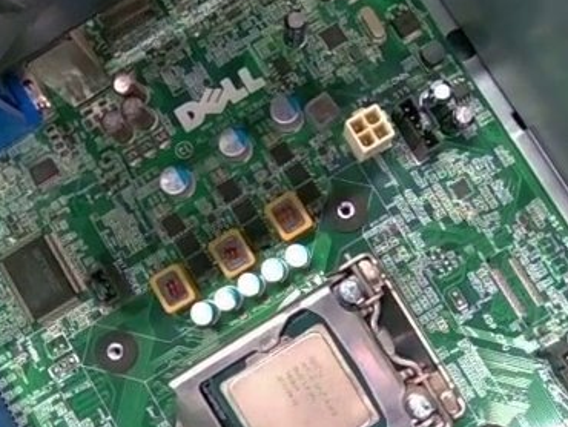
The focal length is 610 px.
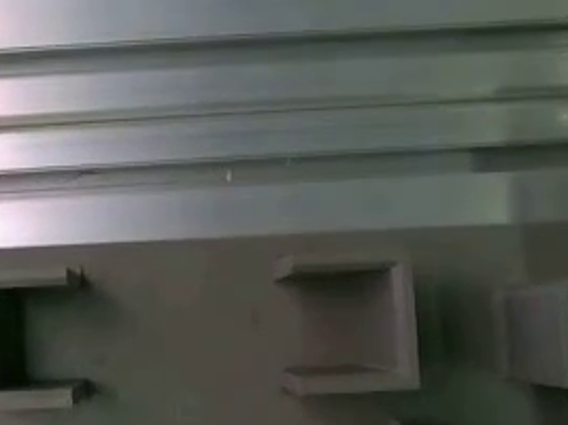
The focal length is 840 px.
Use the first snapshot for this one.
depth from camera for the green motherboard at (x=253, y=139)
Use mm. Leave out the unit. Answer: 175
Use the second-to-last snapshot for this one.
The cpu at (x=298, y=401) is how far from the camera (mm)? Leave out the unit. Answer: 157
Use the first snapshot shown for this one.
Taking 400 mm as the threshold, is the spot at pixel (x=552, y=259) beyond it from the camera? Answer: No
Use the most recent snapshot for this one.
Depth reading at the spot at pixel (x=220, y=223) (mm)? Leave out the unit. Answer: 274
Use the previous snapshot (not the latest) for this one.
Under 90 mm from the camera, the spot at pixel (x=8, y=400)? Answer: No
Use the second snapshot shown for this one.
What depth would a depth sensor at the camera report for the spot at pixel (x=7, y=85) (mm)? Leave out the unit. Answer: 272
